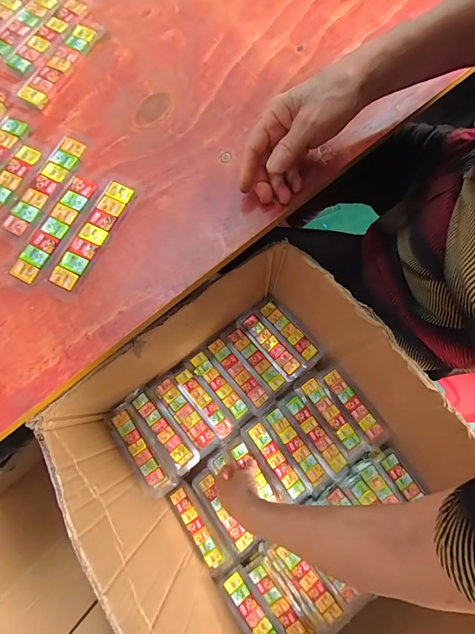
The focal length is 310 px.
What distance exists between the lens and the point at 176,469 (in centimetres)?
49.0

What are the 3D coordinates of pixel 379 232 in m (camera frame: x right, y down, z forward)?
(0.212, -0.127, 0.467)

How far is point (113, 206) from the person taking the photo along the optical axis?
0.32 metres

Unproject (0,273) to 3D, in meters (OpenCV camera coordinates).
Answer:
(-0.235, -0.044, 0.310)

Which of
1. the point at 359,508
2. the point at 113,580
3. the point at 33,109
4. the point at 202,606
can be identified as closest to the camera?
the point at 359,508

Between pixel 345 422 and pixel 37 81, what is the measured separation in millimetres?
608

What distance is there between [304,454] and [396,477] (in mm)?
157

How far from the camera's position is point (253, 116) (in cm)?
34.5

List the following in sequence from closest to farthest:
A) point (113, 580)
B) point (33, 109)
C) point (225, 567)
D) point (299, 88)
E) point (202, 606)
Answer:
point (299, 88), point (113, 580), point (33, 109), point (202, 606), point (225, 567)

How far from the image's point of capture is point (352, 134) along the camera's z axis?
342 mm

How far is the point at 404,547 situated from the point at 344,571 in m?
0.06

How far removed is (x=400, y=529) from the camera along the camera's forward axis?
24.6 cm

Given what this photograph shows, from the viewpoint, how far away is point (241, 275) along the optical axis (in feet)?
1.29

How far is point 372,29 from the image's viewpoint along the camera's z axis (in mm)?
367

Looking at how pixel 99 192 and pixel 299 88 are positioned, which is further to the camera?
pixel 99 192

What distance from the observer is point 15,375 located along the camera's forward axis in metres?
0.29

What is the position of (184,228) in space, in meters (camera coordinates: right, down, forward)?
(-0.054, -0.089, 0.316)

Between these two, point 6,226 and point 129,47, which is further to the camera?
point 129,47

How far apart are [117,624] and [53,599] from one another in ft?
1.95

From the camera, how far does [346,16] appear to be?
37.5cm

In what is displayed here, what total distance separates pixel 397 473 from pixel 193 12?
0.71 meters

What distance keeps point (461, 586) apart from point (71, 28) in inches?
25.23
